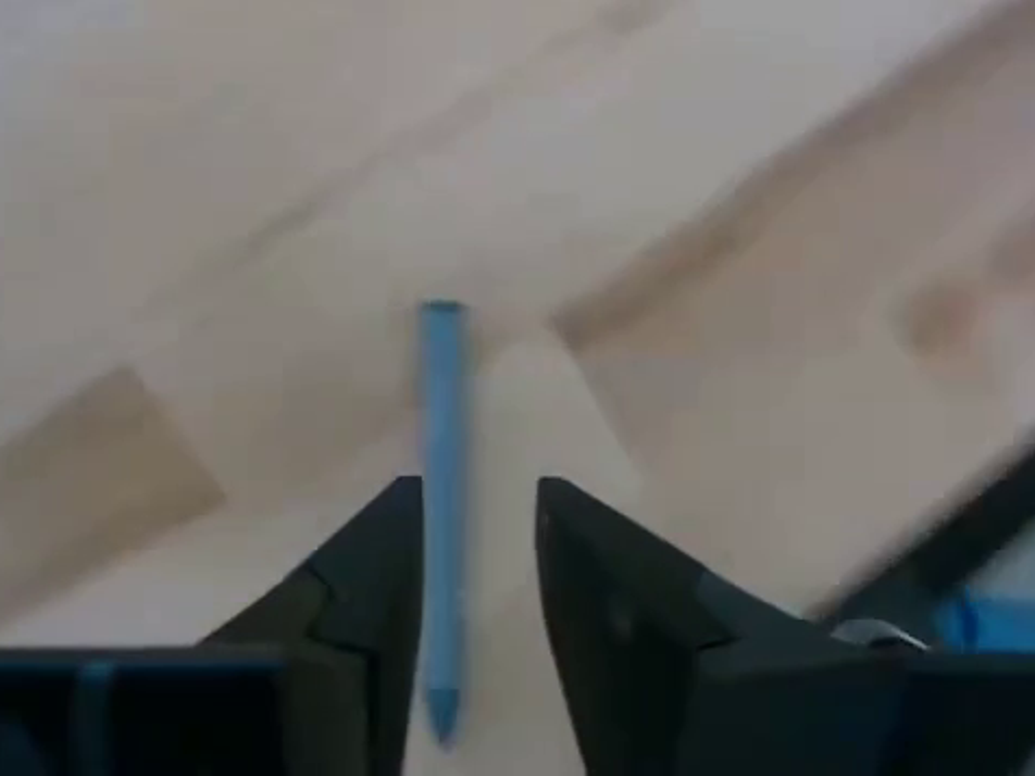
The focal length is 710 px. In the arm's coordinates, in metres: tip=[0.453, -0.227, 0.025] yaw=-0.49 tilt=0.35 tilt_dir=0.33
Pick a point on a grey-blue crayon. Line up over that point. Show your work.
Grey-blue crayon: at (444, 311)
Going straight down, the gripper lands at: (441, 473)
Offset right in the picture ≈ 0.001 m
Offset up in the picture ≈ 0.031 m
Picture right, in the arm's axes = (cos(yaw), sin(yaw)) = (cos(-0.49), sin(-0.49)) = (0.882, -0.471)
Picture up, in the arm's axes = (-sin(yaw), cos(yaw)) = (0.471, 0.882)
Move = offset right × picture right + offset up × picture up = 0.001 × (0.882, -0.471) + 0.031 × (0.471, 0.882) = (0.015, 0.027) m
Target = tip + move = (0.453, -0.227) + (0.015, 0.027) = (0.468, -0.200) m
Length of the move = √(0.015² + 0.027²) = 0.031 m
Lined up before moving (within 0.02 m)? 0.031 ≥ 0.02, so no
